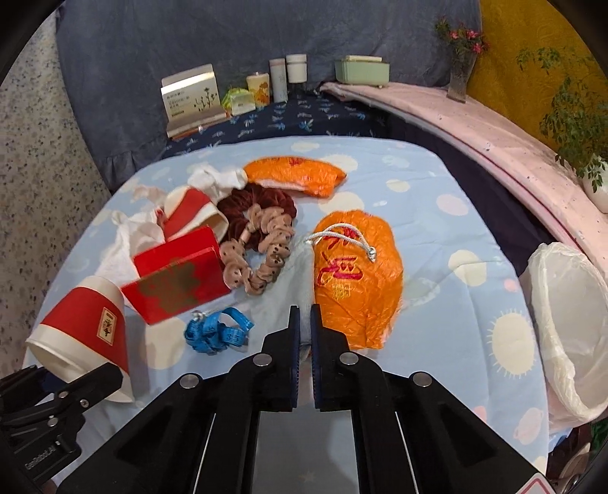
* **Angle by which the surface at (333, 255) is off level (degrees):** 10 deg
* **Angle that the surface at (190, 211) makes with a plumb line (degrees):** 66 deg
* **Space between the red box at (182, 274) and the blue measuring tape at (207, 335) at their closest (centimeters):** 3 centimeters
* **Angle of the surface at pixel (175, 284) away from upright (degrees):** 7 deg
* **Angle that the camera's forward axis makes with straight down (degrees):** 43 deg
